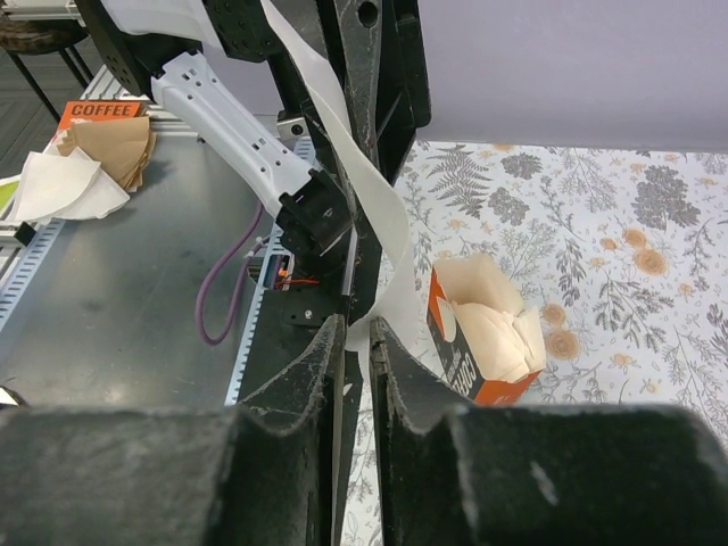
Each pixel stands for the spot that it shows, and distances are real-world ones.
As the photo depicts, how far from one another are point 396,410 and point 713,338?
0.613 m

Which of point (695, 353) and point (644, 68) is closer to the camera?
point (695, 353)

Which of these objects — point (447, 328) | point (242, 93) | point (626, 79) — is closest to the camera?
point (447, 328)

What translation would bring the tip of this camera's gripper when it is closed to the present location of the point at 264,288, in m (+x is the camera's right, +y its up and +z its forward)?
(-0.130, -0.001, 0.453)

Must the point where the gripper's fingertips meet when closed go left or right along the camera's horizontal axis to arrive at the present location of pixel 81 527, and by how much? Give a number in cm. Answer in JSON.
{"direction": "left", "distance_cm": 1.6}

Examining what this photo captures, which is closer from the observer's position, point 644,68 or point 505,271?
point 505,271

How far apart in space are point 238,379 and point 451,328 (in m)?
0.262

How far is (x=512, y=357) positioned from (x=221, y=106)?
0.394 meters

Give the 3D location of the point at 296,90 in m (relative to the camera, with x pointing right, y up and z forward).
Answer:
(-0.033, 0.091, 0.219)

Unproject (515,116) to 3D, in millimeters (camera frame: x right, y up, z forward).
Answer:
(260, 267, 749)

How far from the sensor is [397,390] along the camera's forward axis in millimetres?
85

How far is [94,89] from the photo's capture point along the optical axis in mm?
901

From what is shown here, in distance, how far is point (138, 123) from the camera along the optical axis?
72.6 cm

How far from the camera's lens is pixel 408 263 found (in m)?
0.164

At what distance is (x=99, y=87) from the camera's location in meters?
0.899

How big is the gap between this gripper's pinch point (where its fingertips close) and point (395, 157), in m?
0.096

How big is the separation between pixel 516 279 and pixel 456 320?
0.198m

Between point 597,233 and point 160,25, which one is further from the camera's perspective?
point 597,233

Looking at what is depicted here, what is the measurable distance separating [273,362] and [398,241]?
1.360 feet

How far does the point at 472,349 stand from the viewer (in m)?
0.401

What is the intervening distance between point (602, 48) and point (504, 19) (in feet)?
0.495

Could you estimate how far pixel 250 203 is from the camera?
2.257 feet

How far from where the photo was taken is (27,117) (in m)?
2.185

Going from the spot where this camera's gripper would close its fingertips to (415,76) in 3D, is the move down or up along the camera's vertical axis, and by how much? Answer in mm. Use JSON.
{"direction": "up", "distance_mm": 109}

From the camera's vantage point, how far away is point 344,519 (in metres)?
0.450

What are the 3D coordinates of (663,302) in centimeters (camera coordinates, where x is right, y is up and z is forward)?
(37.9, -3.4, 55.4)

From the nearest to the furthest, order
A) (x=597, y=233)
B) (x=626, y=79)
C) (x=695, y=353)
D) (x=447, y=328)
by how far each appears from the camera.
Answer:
(x=447, y=328) < (x=695, y=353) < (x=597, y=233) < (x=626, y=79)
